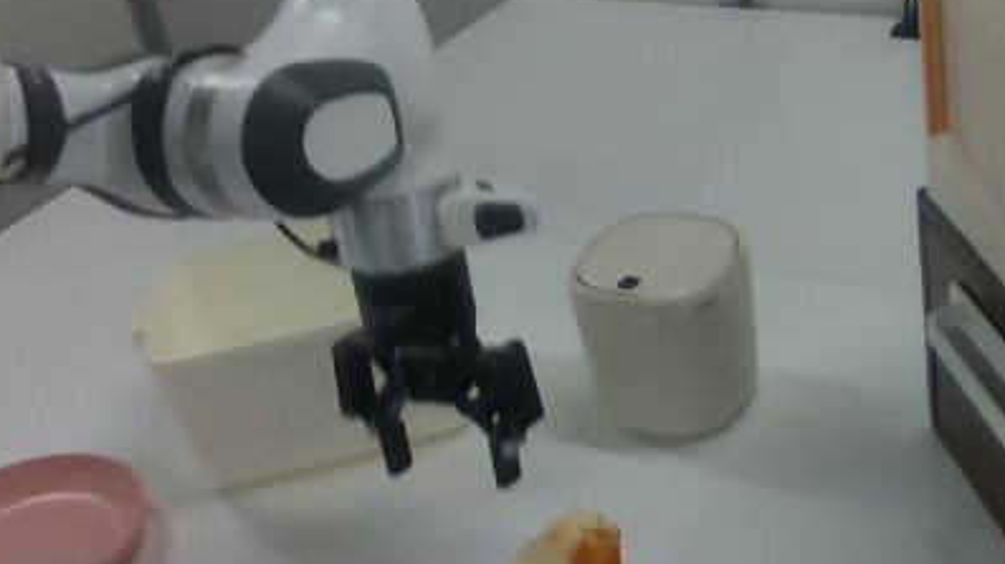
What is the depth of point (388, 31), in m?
0.91
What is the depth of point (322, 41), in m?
0.88
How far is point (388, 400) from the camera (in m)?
1.03
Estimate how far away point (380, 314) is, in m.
0.98
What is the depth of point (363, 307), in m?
0.99
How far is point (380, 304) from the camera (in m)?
0.97
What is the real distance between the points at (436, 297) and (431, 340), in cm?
2.8
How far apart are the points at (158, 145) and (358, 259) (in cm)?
14.2
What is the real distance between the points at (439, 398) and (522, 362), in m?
0.07
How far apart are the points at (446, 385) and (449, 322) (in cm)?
4.5
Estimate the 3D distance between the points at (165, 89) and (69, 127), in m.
0.06
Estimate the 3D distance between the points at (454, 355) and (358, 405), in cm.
10.2
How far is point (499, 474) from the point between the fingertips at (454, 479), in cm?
5.1
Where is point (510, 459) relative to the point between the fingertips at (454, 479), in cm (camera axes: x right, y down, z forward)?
4.3, -1.7, -3.9
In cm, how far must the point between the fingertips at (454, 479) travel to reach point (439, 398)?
6.9
